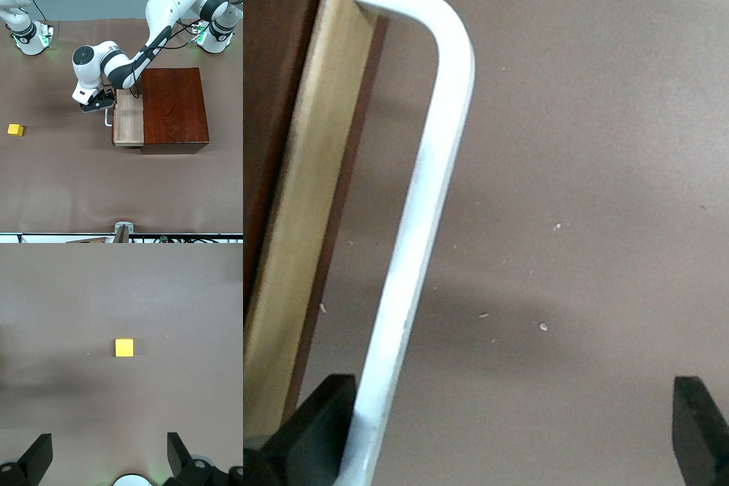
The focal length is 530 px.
Seen from the wrist camera, the handle near [432, 171] is offset from the fingertips by 0.7 inches left.
On the wrist cam picture, the handle near [432, 171] is away from where the fingers aim, vertically, by 2.9 inches up.
